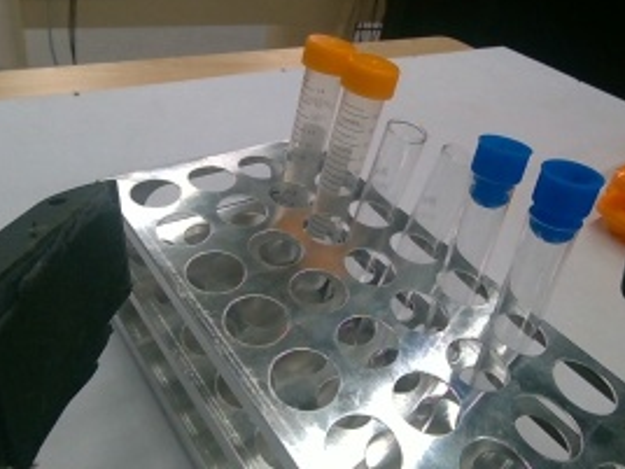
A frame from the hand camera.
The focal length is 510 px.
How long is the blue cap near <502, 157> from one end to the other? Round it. 2 cm
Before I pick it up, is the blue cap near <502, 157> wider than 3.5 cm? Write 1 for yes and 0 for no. 0
